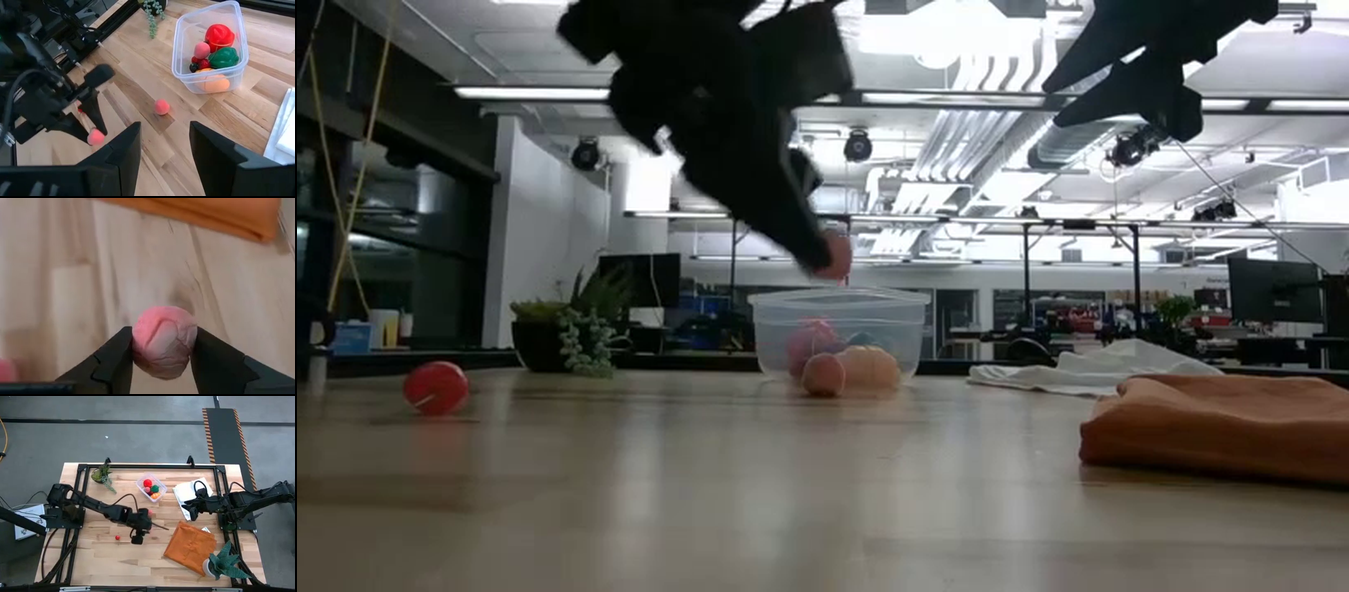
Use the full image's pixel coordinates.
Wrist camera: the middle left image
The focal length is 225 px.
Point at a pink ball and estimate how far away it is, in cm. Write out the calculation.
Location: (163, 341)
Endpoints: (150, 375), (173, 305)
Size in the image = sqrt((173 - 150)**2 + (375 - 305)**2) = 74 px
Real size ~ 3.0 cm
Distance = focal length * real size / size in the image = 225 * 3.0 / 74 = 9.1 cm
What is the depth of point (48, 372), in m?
0.175
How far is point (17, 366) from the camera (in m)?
0.176
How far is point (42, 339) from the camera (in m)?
0.182
